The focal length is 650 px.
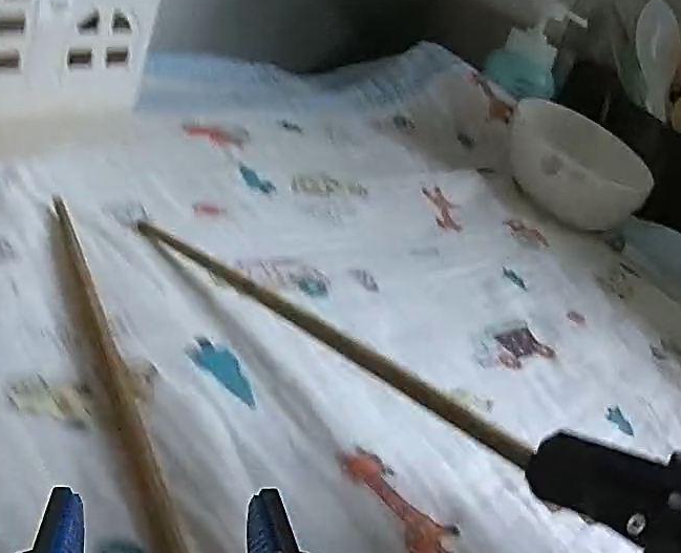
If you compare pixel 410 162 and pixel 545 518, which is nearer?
pixel 545 518

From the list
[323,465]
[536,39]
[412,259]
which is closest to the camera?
[323,465]

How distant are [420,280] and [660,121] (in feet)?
1.110

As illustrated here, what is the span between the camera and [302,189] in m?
0.367

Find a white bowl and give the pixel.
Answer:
(579, 165)

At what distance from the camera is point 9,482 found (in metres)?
0.154

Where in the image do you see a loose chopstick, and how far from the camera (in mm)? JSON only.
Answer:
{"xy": [149, 495], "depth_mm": 169}

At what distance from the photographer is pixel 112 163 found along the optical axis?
12.56 inches

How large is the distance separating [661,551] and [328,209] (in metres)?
0.252

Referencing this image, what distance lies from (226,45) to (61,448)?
41.0 centimetres

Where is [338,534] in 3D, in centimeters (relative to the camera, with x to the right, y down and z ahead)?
(0.2, 7.7, 18.5)

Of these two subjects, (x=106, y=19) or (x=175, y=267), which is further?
(x=106, y=19)

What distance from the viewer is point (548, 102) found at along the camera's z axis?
53.2 centimetres

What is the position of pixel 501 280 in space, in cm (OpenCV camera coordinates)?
(9.3, 0.1, 36.6)

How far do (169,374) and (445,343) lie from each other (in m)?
0.135

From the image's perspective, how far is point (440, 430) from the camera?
0.243m

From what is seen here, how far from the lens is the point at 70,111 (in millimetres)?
307

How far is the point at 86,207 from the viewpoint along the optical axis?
0.276 meters

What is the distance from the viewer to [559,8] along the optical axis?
0.531 meters
